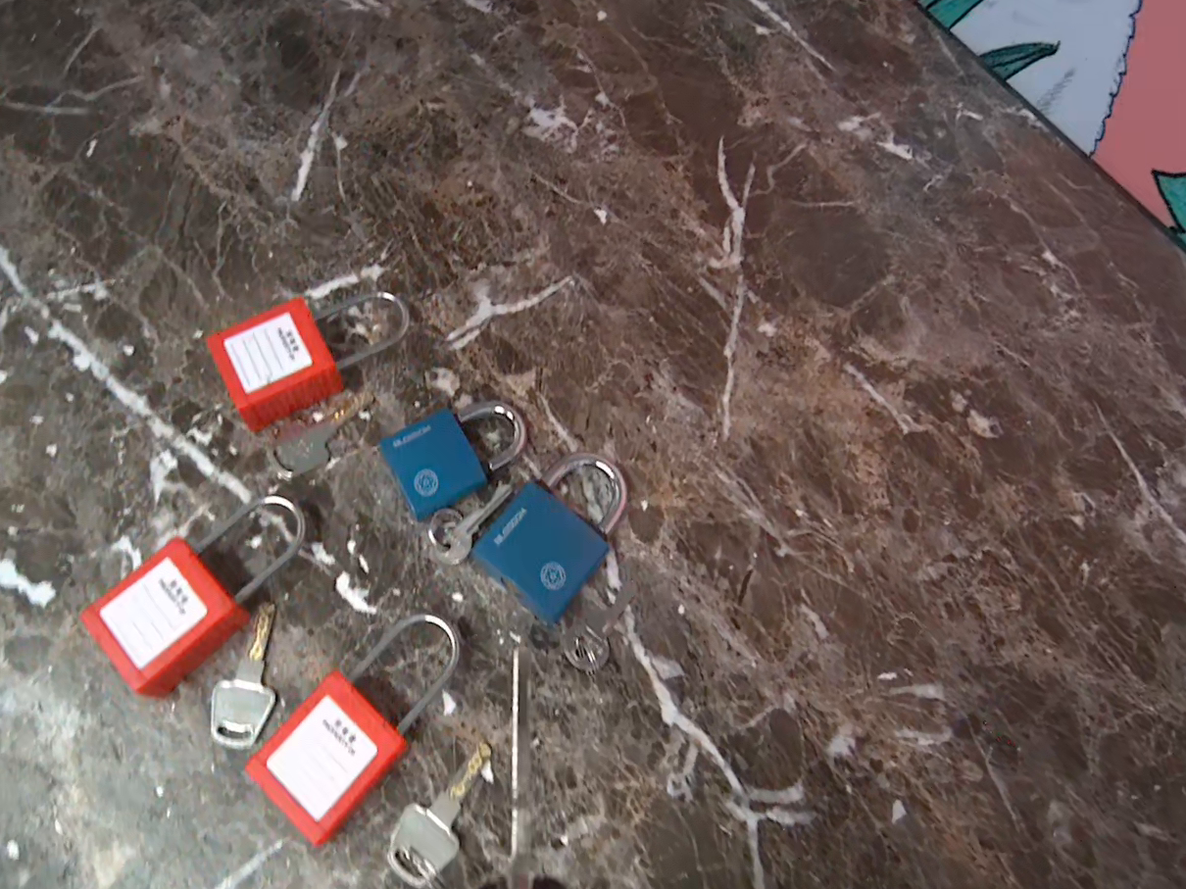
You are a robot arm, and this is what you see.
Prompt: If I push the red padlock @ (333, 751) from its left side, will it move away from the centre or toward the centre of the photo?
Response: toward the centre

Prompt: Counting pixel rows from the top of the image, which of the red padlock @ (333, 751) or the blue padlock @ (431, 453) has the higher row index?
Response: the red padlock

